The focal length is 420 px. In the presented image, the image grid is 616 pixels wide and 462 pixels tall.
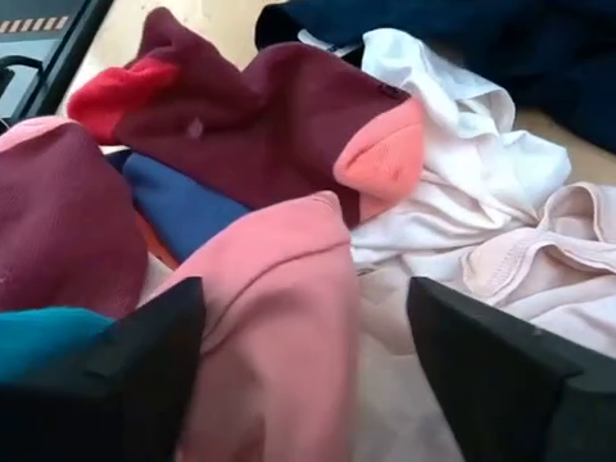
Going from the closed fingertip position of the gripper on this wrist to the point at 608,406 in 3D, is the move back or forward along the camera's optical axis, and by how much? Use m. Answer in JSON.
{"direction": "back", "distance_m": 0.054}

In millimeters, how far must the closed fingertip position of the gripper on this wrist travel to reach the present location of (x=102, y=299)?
60

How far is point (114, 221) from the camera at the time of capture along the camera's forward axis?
5.12 inches

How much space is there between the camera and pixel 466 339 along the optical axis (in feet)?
0.27

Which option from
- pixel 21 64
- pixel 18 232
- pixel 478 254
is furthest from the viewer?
pixel 21 64

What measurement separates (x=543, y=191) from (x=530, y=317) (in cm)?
6.1

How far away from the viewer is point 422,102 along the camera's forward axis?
0.17 meters

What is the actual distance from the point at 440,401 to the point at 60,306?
98 mm

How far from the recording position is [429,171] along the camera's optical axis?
168mm

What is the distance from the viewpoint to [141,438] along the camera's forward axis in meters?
0.07

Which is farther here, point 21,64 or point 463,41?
point 21,64

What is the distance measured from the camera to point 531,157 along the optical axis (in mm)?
174

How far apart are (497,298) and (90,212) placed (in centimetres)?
13.5

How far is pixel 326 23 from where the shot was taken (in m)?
0.23

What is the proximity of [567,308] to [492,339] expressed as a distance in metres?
0.08

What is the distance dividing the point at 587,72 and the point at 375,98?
105 millimetres

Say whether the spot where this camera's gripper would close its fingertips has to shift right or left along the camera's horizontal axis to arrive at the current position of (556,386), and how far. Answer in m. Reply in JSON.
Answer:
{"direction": "right", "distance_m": 0.036}

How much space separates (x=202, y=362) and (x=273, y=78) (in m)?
0.12

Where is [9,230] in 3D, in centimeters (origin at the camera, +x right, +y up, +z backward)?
(-8.8, 0.0, -11.4)

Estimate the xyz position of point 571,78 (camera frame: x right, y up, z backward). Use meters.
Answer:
(0.121, 0.070, -0.201)

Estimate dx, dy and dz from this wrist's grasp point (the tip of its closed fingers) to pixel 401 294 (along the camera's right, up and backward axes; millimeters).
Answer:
(37, -7, -60)

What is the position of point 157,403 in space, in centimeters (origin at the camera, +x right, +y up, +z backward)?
(-2.7, -3.1, -7.2)

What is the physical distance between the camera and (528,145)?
0.17 metres

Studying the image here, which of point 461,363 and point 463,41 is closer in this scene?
point 461,363

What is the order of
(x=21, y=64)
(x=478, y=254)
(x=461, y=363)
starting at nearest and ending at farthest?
1. (x=461, y=363)
2. (x=478, y=254)
3. (x=21, y=64)

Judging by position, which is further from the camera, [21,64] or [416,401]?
[21,64]

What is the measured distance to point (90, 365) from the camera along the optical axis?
58mm
